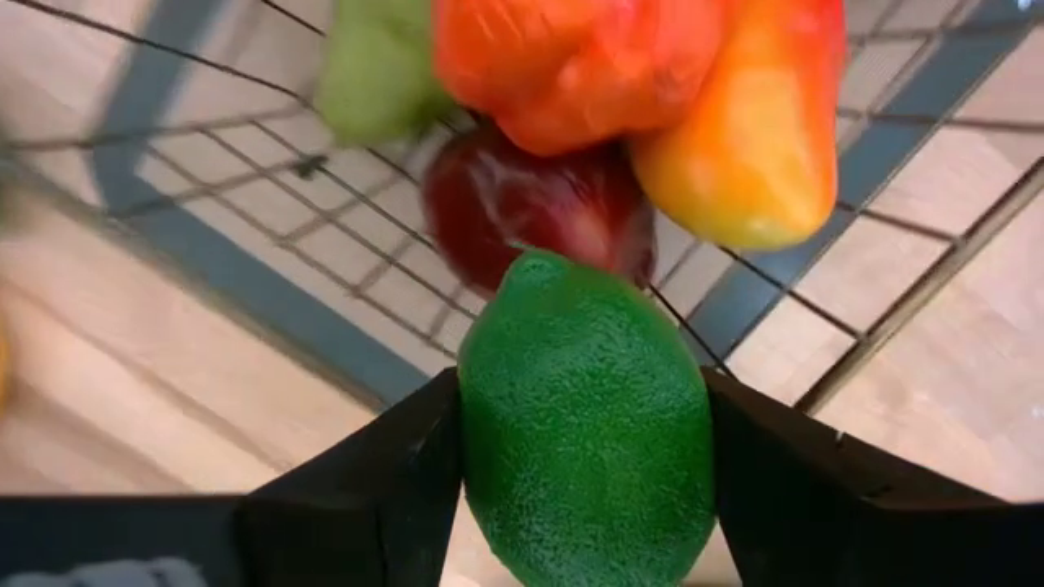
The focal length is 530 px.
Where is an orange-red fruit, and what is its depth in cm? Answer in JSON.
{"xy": [570, 59], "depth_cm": 10.7}
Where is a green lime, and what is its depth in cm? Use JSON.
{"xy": [589, 426], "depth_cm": 8.3}
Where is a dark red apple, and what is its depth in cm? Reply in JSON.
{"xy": [530, 206], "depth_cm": 15.8}
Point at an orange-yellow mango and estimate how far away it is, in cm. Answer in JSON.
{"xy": [759, 121], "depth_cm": 13.4}
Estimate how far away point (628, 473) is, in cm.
8.2
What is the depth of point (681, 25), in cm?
11.2
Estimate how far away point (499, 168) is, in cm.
15.7
